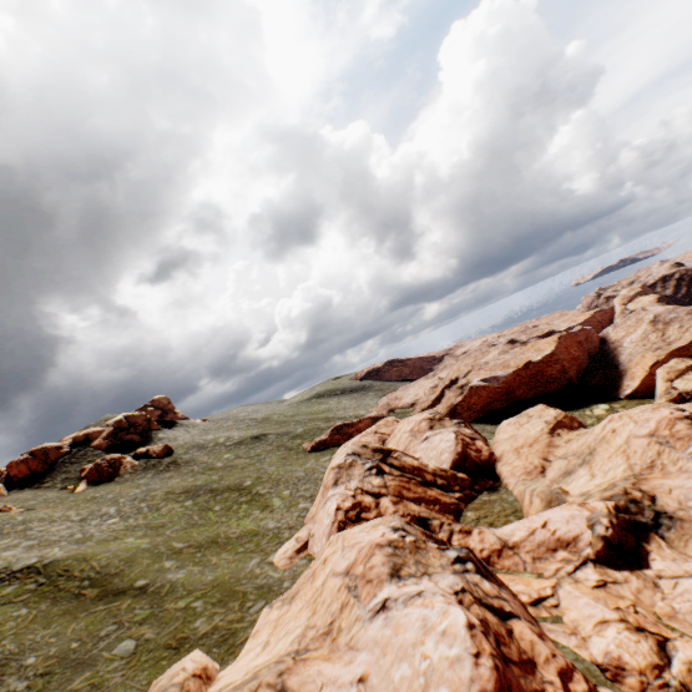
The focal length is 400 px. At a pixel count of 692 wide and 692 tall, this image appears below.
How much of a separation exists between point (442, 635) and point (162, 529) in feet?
115

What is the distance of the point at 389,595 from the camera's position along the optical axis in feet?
63.8

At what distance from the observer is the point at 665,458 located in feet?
105

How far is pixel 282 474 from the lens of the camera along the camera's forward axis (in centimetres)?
5346

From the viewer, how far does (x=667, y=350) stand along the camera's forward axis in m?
58.2

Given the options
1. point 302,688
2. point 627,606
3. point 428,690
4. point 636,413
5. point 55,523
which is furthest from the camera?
point 55,523

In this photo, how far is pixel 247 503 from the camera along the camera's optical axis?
46186 millimetres

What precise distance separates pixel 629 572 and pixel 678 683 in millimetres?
7971

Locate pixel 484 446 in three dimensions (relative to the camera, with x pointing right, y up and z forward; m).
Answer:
(15.87, -11.62, 46.60)

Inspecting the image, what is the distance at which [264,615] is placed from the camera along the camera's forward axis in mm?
26372

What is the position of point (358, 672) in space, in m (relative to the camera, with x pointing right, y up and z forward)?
(0.50, -13.44, 17.09)

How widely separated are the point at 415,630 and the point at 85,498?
53.3 meters

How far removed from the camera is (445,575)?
65.4 feet

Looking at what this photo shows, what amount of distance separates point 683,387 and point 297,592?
2099 inches

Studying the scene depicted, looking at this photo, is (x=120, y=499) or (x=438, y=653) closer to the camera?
(x=438, y=653)

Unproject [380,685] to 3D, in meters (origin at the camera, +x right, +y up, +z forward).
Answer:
(1.37, -13.39, 16.42)

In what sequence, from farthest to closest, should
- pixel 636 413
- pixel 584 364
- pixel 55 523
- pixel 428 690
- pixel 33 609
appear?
pixel 584 364, pixel 55 523, pixel 636 413, pixel 33 609, pixel 428 690

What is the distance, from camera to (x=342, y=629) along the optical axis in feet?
65.4

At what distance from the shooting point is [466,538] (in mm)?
30842

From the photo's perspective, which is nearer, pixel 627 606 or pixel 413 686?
pixel 413 686

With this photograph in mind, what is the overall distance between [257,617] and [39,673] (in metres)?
12.3

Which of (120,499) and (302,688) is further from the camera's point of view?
(120,499)

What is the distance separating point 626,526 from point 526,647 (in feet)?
49.9
